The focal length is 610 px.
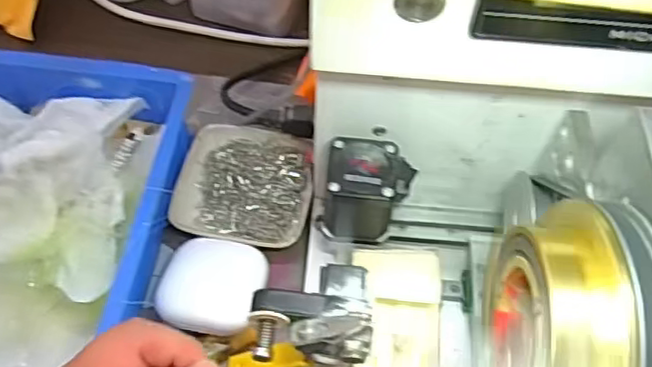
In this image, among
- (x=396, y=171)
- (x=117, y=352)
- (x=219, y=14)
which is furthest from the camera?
(x=219, y=14)

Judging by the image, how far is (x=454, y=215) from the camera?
0.44 meters

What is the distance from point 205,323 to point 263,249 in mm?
63

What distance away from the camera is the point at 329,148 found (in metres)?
0.37

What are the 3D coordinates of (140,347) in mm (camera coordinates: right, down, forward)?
(-73, 64, 241)

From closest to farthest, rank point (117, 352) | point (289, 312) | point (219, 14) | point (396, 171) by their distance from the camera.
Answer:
point (117, 352) < point (289, 312) < point (396, 171) < point (219, 14)

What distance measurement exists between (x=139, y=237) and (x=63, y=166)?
8.5 cm

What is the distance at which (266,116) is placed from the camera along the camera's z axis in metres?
0.44

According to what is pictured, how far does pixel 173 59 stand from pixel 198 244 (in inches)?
8.63

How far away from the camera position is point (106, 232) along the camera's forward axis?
15.66 inches

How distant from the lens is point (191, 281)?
0.41 m

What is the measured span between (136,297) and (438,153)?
0.21 meters

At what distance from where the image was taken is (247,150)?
0.48 meters

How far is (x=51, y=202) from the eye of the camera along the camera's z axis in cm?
39.8

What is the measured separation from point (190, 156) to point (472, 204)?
0.699 feet

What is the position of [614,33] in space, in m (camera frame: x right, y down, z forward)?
(0.116, -0.060, 0.247)

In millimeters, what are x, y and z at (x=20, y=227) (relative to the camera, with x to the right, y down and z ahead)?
(-198, 28, 399)

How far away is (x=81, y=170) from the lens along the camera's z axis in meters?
0.42

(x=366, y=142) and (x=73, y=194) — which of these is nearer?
(x=366, y=142)

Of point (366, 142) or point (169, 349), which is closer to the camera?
point (169, 349)

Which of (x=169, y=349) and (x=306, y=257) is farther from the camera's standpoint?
(x=306, y=257)

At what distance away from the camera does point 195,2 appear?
0.57m

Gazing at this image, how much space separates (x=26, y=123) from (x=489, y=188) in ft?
1.11
